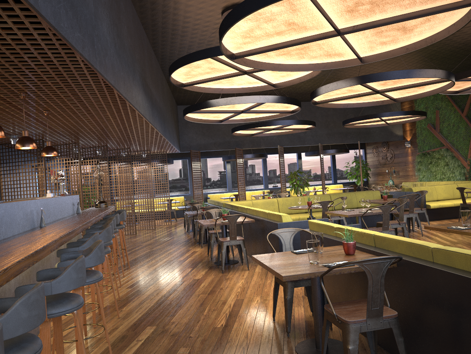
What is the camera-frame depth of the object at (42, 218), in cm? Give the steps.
Opposite edges: (42, 208), (42, 227)
Actual size across the line of sight ≈ 21.4 cm
Apparent size = 227 − 208 = 19 px
Focal length ≈ 410 px
Distance = focal length × actual size / apparent size = 410 × 21.4 / 19 = 461.8 cm
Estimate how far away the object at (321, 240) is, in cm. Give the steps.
Opposite edges: (318, 232), (320, 253)
Actual size across the line of sight ≈ 19.1 cm
Apparent size = √((320 − 318)² + (253 − 232)²) = 21 px
Distance = focal length × actual size / apparent size = 410 × 19.1 / 21 = 372.9 cm
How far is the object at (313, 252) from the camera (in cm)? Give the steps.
Opposite edges: (312, 239), (312, 264)
Actual size across the line of sight ≈ 19.0 cm
Apparent size = 264 − 239 = 25 px
Distance = focal length × actual size / apparent size = 410 × 19.0 / 25 = 311.6 cm
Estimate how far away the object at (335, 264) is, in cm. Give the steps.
Opposite edges: (323, 266), (348, 262)
Actual size across the line of sight ≈ 18.8 cm
Apparent size = √((348 − 323)² + (266 − 262)²) = 25 px
Distance = focal length × actual size / apparent size = 410 × 18.8 / 25 = 308.3 cm
